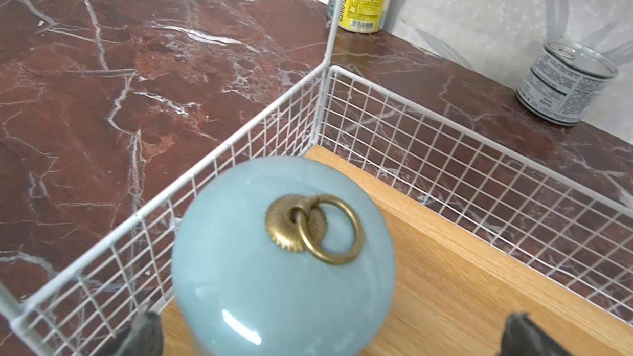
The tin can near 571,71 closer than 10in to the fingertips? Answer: no
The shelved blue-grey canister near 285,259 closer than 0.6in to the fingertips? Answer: no
